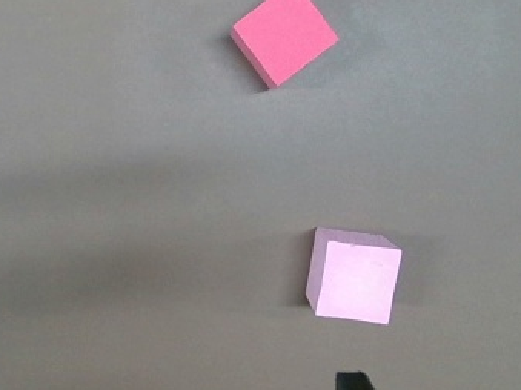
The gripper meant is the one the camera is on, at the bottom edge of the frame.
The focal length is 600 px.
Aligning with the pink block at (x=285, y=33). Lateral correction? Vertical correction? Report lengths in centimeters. 7.8 right, 12.7 up
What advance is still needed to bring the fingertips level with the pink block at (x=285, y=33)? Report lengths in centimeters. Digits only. 31.1
